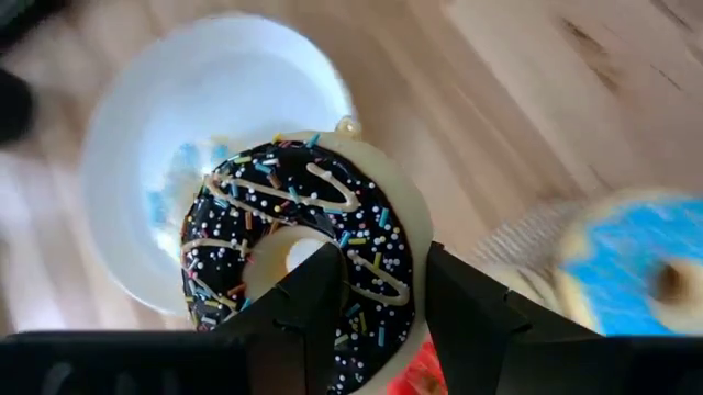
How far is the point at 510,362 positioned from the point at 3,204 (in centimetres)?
37.9

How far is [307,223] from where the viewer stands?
3.66 inches

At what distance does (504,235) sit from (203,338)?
187 millimetres

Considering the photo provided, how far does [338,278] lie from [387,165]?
0.032 metres

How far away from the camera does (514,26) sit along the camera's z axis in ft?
0.693

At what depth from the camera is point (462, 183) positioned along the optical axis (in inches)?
8.08

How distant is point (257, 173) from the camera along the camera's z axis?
94 millimetres

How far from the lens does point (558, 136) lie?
0.197m

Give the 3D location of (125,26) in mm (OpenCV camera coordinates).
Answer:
(-183, -140, 282)

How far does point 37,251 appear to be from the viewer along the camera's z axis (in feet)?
0.874

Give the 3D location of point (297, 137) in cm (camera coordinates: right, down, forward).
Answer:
(-1.6, -1.7, 9.7)

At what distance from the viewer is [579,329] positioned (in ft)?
0.195

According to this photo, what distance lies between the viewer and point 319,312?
0.068m

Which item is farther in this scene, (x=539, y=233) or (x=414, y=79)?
(x=414, y=79)

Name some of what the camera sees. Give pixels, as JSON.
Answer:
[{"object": "chocolate-iced donut", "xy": [302, 258]}]

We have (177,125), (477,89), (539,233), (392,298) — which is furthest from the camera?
(177,125)

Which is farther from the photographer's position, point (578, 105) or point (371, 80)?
point (371, 80)

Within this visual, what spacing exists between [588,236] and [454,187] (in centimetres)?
7.2
